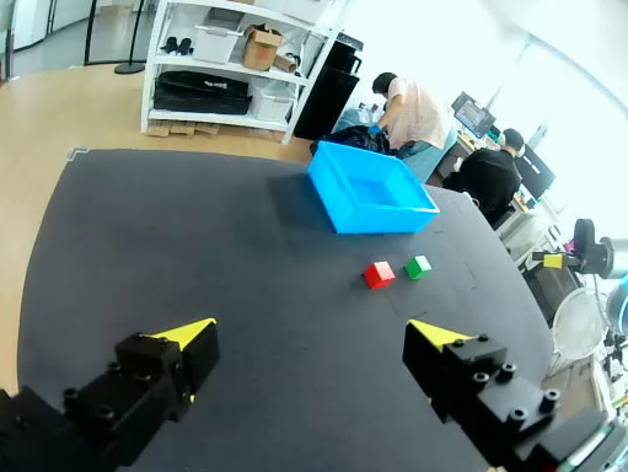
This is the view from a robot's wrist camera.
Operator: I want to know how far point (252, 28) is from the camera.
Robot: 118.0 cm
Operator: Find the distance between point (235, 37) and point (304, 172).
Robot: 125.4 cm
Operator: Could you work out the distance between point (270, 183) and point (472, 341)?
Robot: 40.5 cm
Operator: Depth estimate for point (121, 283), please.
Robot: 22.3 cm
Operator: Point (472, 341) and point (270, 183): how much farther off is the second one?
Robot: 36.4 cm
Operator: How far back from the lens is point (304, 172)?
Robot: 49.5 cm
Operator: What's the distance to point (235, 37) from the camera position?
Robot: 110.7 cm
